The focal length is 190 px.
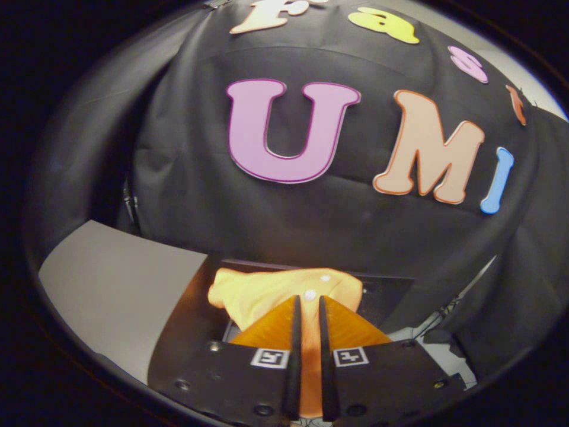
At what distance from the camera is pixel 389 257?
1.772ft

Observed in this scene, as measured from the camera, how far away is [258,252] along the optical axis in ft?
1.881

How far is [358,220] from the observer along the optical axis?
1.612ft

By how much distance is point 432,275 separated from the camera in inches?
22.53

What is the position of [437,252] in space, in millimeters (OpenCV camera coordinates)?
(534, 158, 519)

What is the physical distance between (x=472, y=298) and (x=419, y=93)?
3.910 ft

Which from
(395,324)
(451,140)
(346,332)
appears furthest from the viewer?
(395,324)

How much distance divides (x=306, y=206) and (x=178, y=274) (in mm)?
348

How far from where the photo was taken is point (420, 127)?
34.3cm

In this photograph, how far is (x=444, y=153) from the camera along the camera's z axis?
362 mm

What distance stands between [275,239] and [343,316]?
446 mm

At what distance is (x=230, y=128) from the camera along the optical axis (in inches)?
16.14

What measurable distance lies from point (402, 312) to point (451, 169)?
0.793 metres

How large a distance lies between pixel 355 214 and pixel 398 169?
0.177 meters

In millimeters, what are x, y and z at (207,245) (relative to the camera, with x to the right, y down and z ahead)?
(-252, 114, 584)

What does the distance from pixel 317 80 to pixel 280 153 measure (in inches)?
9.03

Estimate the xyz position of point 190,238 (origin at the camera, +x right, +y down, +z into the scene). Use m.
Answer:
(-0.310, 0.087, 0.579)

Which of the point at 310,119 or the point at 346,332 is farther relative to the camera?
the point at 310,119

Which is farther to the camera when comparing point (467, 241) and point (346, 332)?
point (467, 241)

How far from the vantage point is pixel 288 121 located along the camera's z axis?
40.4 centimetres

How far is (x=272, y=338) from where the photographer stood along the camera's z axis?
83 mm

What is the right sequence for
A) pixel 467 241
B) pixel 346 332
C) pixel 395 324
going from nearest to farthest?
pixel 346 332
pixel 467 241
pixel 395 324

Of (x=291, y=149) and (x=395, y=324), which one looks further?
(x=395, y=324)
